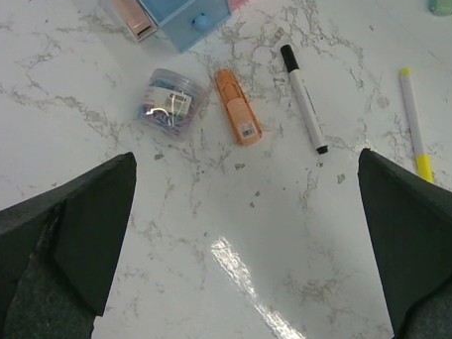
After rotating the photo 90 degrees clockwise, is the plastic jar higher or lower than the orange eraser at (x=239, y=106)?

Higher.

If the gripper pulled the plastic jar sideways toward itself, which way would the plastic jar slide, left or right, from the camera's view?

Right.

